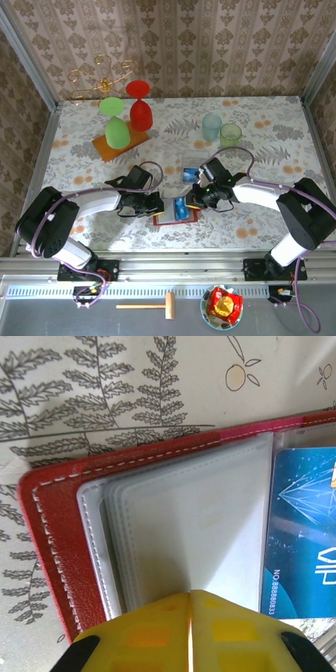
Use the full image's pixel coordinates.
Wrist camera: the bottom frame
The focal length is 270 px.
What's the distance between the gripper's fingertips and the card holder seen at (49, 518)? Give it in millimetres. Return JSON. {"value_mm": 55}
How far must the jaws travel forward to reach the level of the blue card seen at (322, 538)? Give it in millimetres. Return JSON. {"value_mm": 28}
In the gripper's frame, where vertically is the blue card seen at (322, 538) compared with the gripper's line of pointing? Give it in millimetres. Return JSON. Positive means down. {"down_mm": -8}
